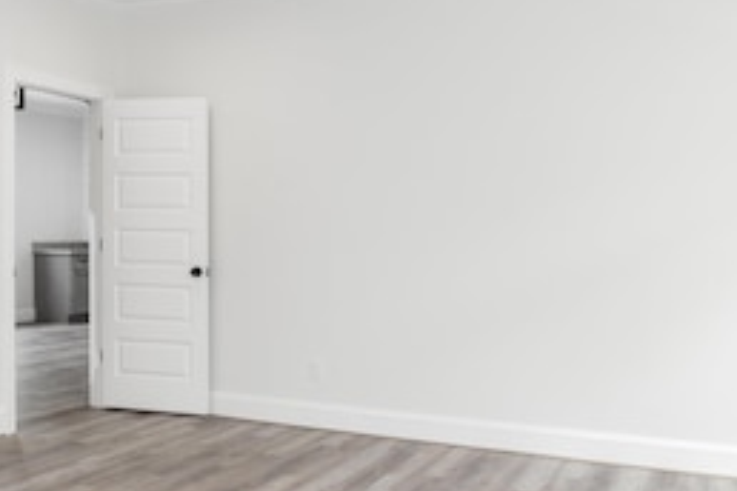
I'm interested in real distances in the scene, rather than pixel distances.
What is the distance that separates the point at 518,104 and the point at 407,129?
0.72 metres

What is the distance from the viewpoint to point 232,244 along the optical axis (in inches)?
213

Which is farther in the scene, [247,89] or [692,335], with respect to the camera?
[247,89]

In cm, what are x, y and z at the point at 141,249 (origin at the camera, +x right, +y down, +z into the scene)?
(-160, 2, 557)

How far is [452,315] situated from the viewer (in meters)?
4.80

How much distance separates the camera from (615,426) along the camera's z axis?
441cm

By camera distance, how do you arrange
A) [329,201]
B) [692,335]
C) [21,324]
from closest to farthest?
[692,335] → [329,201] → [21,324]

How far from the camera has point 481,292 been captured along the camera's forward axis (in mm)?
4728

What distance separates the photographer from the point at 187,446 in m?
4.71

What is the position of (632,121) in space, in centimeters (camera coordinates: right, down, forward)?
(150, -71, 436)

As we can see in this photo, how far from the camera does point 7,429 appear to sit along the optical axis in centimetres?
494

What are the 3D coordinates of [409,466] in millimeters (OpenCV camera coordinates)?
(233, 1217, 4352)

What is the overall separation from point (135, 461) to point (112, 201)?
201cm

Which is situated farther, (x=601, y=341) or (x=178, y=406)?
(x=178, y=406)

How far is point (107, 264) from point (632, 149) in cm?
368

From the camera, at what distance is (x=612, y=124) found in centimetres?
440

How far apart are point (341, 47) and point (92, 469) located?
292 centimetres

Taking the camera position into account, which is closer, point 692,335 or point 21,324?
point 692,335

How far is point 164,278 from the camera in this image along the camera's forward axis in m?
5.51

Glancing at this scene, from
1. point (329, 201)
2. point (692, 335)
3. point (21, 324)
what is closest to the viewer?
point (692, 335)

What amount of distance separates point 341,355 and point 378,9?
224 centimetres

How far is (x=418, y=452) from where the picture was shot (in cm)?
464

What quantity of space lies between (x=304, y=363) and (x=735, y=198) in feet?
9.28
